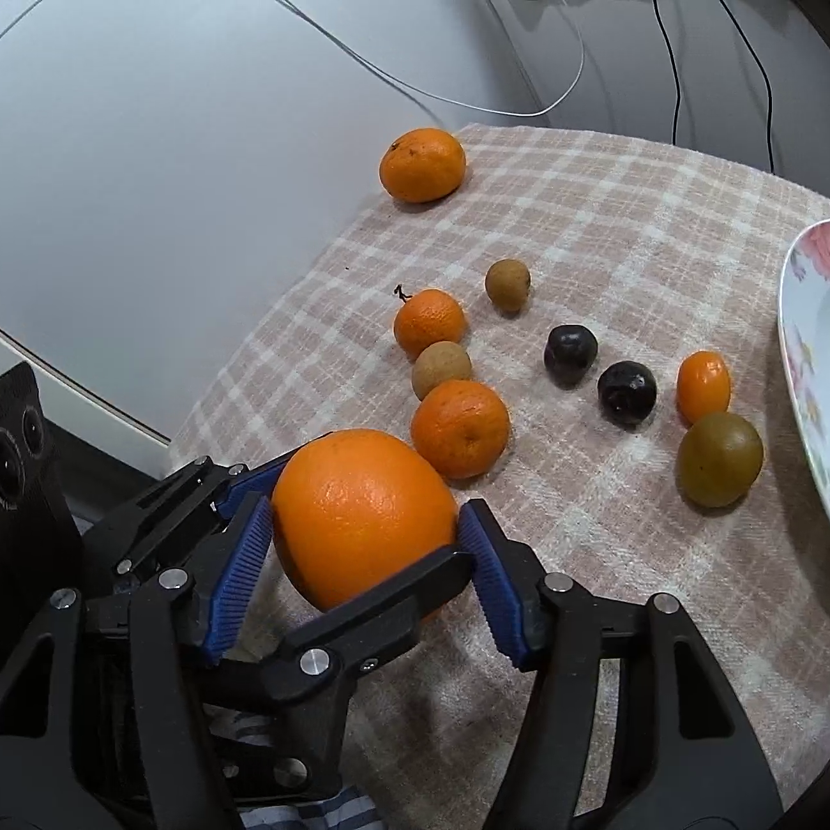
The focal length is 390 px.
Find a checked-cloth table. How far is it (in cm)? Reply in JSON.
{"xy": [614, 211], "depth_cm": 17.7}
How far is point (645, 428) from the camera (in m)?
0.124
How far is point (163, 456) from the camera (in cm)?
34.9
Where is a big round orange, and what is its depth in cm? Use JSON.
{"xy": [362, 518], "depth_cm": 10.5}
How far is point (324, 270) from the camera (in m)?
0.320
